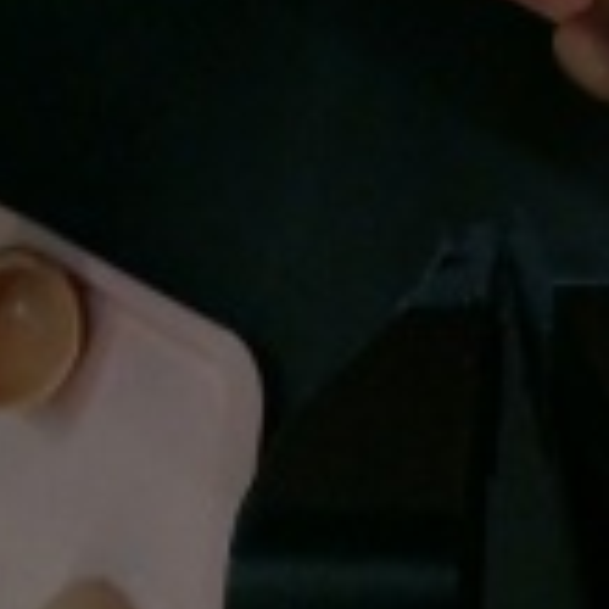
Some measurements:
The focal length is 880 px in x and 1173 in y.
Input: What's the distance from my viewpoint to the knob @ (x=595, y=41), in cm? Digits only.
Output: 18.9
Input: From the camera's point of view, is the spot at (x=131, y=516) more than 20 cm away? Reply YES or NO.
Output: YES
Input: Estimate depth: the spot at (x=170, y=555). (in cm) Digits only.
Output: 29.6
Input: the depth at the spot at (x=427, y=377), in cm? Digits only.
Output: 9.6
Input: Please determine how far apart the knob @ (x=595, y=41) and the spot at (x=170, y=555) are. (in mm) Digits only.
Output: 182
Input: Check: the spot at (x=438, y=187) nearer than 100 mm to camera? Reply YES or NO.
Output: NO
